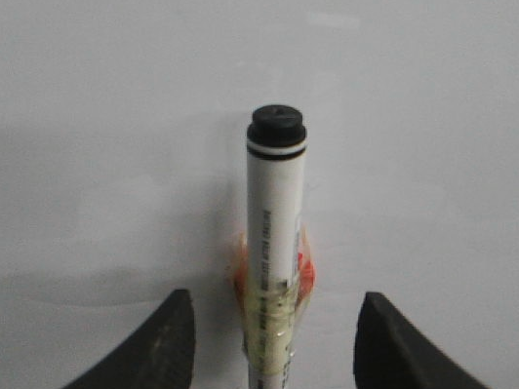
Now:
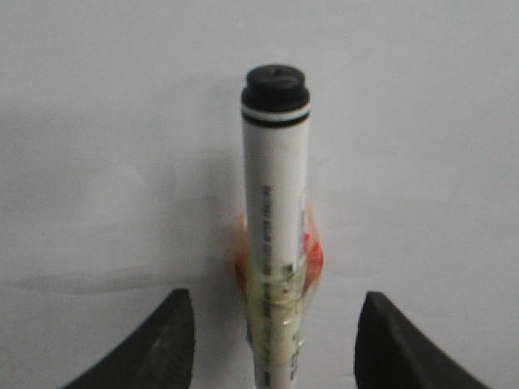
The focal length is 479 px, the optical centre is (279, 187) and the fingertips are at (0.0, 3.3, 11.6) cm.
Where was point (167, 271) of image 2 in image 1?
[169, 286]
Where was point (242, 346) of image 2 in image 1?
[237, 357]
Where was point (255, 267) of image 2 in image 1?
[254, 283]
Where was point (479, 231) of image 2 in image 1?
[464, 249]
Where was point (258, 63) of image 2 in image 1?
[259, 97]
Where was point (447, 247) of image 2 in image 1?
[433, 264]
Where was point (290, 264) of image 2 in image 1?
[285, 281]
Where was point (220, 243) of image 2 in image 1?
[220, 260]
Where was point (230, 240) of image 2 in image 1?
[230, 258]
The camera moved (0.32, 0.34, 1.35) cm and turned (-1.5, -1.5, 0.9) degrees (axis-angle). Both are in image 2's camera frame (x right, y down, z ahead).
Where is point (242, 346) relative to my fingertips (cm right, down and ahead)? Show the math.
In image 1: (237, 357)
Lens distortion: small
Corrected for the turn = (237, 357) rotated by (1.5, 1.5, -0.9) degrees = (252, 343)
Parallax in x = 252 - 242 = 10 px
Pixels from centre = 252 - 279 = -27 px
Depth = (focal length * move right - pixels from centre * move ahead) / parallax = (479 * 0.32 - (-27) * 1.35) / 10 = (153.28 - (-36.45)) / 10 = 189.73 / 10 = 19.0 cm
Right of the camera = (x - centre x) * depth / focal length = (242 - 279) * 19.0 / 479 = -1.5 cm
Down from the camera = (y - centre y) * depth / focal length = (346 - 187) * 19.0 / 479 = 6.3 cm
From the fingertips = (right, down, depth) - fingertips = (-1.5, 6.3, 19.0) - (0.0, 3.3, 11.6) = (-1.5, 3.0, 7.4) cm
Would the fingertips close on that exact spot? no
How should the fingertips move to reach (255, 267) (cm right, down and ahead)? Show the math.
In image 1: (254, 283)
Lens distortion: small
Corrected for the turn = (254, 283) rotated by (1.5, 1.5, -0.9) degrees = (268, 270)
Parallax in x = 268 - 255 = 13 px
Pixels from centre = 268 - 279 = -11 px
Depth = (focal length * move right - pixels from centre * move ahead) / parallax = (479 * 0.32 - (-11) * 1.35) / 13 = (153.28 - (-14.85)) / 13 = 168.13 / 13 = 12.9 cm
Right of the camera = (x - centre x) * depth / focal length = (255 - 279) * 12.9 / 479 = -0.6 cm
Down from the camera = (y - centre y) * depth / focal length = (267 - 187) * 12.9 / 479 = 2.2 cm
From the fingertips = (right, down, depth) - fingertips = (-0.6, 2.2, 12.9) - (0.0, 3.3, 11.6) = (-0.6, -1.1, 1.3) cm
Would the fingertips close on that exact spot? no
